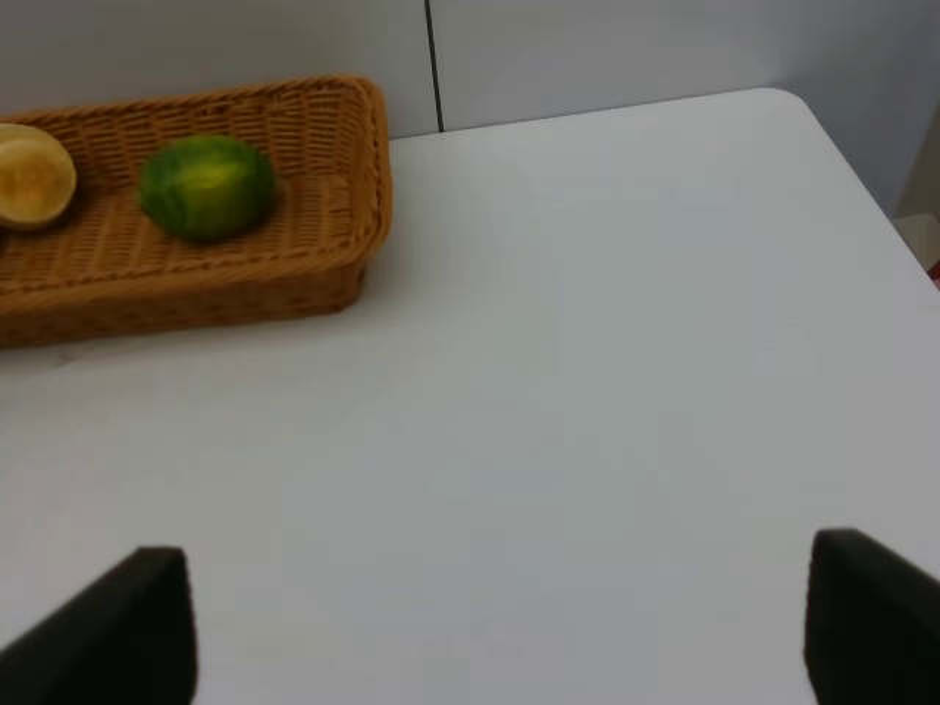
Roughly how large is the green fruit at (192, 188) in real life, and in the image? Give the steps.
Physical span ≈ 8.1 cm
Endpoints: (140, 188), (275, 188)
Apparent span = 275 - 140 = 135 px
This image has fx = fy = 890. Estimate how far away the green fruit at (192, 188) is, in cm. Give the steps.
Distance = focal length · physical span / apparent span = 890 · 8.1 / 135 = 53.4 cm
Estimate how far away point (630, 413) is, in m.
0.474
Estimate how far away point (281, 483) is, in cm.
45.7
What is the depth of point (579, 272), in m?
0.554
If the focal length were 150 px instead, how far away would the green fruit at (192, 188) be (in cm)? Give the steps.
Distance = focal length · physical span / apparent span = 150 · 8.1 / 135 = 9.0 cm
